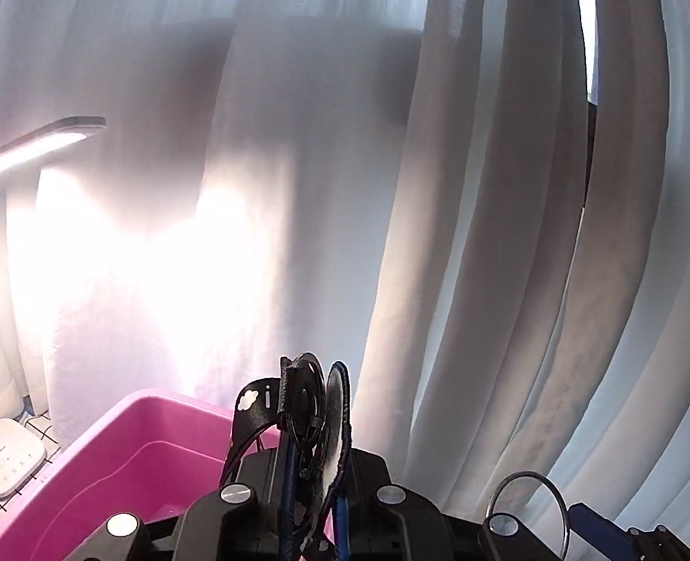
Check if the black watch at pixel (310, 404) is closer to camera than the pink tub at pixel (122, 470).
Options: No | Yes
Yes
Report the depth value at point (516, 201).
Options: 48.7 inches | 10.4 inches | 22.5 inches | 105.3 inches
10.4 inches
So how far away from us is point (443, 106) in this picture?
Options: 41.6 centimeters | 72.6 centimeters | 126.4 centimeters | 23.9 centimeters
23.9 centimeters
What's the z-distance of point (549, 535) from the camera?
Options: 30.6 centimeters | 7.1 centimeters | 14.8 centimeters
30.6 centimeters
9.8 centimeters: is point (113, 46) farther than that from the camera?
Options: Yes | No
Yes
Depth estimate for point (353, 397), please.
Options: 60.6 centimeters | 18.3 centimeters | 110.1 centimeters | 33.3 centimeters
33.3 centimeters
